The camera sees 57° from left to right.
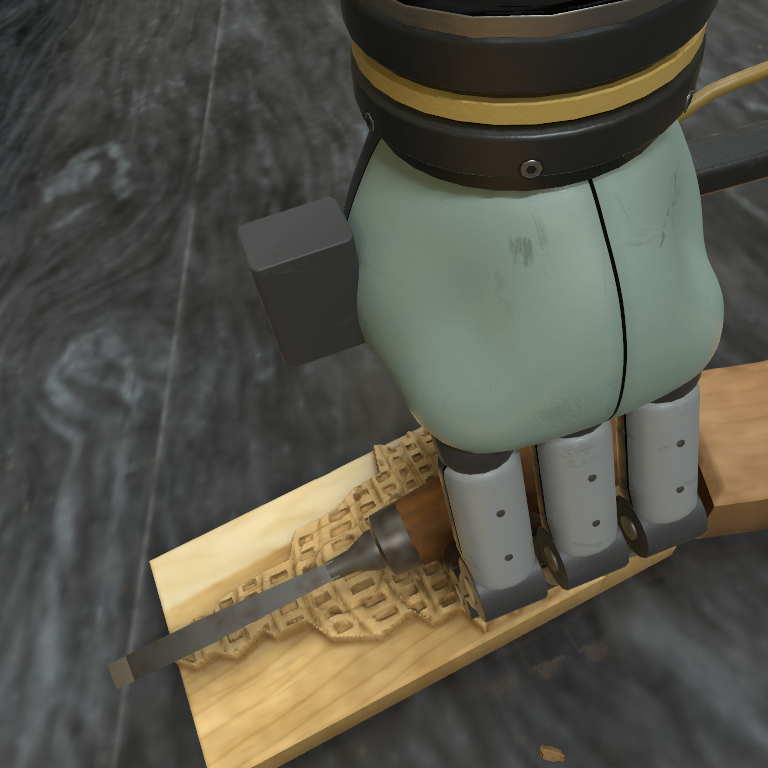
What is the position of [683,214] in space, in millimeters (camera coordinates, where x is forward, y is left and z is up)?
(136, -57, 32)

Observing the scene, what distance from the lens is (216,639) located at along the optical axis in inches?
9.80

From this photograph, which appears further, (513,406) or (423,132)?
(513,406)

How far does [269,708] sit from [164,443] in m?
0.14

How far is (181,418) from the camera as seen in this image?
349mm

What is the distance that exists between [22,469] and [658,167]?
0.33 metres

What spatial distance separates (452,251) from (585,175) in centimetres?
2.5

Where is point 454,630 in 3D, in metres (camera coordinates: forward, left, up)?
(0.255, -0.025, -0.089)

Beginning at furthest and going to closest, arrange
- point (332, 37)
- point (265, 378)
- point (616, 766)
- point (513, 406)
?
point (332, 37) > point (265, 378) > point (616, 766) > point (513, 406)

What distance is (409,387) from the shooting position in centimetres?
14.5

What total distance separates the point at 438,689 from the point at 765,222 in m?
0.28

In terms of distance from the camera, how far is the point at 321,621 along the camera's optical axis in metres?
0.26

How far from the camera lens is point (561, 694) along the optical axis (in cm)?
25.8

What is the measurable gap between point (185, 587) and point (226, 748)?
0.203 ft

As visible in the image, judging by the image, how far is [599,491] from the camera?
0.17 meters

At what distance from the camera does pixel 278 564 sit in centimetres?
27.9

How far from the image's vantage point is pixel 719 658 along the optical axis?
0.842 ft

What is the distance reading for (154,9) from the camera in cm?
56.6

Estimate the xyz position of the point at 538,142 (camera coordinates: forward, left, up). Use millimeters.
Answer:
(105, -23, 36)

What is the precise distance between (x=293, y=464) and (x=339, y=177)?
19.0 cm

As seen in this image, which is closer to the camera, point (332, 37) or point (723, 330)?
point (723, 330)

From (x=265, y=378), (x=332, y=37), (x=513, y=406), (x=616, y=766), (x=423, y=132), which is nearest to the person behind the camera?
(x=423, y=132)

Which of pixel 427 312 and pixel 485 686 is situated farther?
pixel 485 686
